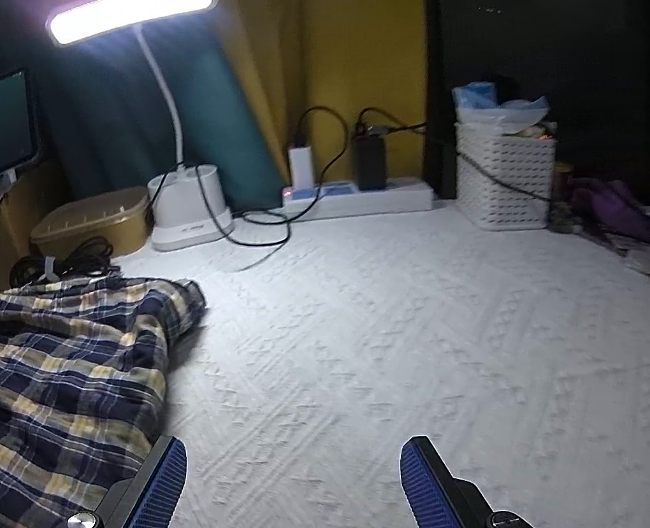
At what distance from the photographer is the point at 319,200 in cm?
47.7

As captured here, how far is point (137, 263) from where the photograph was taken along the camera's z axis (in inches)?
16.68

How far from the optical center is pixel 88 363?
227mm

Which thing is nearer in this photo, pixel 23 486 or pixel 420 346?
pixel 23 486

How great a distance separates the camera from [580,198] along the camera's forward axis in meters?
0.45

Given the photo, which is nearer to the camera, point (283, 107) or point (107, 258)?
point (107, 258)

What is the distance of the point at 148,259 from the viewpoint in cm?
42.9

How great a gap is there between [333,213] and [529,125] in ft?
0.84

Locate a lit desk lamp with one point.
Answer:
(132,9)

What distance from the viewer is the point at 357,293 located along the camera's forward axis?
338 millimetres

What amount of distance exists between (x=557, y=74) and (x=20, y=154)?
2.378ft

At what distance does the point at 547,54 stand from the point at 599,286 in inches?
13.33

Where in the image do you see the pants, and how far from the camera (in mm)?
(42, 392), 199 mm

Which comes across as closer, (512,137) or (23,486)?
(23,486)

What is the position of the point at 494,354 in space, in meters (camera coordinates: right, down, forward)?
(0.124, 0.060, 0.261)

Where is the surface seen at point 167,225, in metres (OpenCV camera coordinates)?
(-0.198, -0.055, 0.475)

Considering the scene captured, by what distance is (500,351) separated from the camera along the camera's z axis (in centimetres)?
26.3

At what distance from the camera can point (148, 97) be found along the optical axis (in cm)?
42.6

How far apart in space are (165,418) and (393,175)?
424mm
